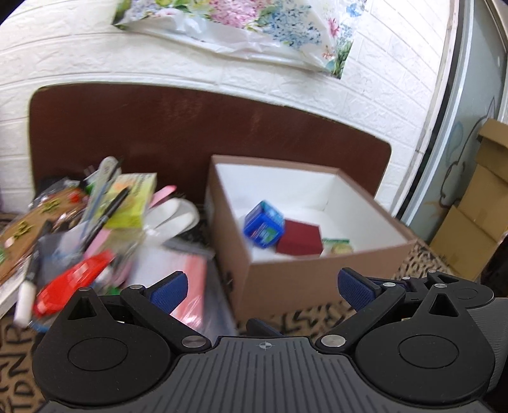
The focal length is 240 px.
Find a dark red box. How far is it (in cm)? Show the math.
Position in the image: (300, 238)
Edges: (282, 236), (322, 244)
Size in pixels = sqrt((322 - 282)**2 + (244 - 236)**2) = 41 px
Actual size ~ 7.5 cm
Distance from the camera = focal length * actual size / size in pixels = 240 * 7.5 / 41 = 43.9 cm
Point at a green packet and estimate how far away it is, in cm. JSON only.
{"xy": [332, 246], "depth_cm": 46.7}
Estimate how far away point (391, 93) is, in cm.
53.1
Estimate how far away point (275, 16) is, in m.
0.307
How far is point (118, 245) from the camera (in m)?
0.232
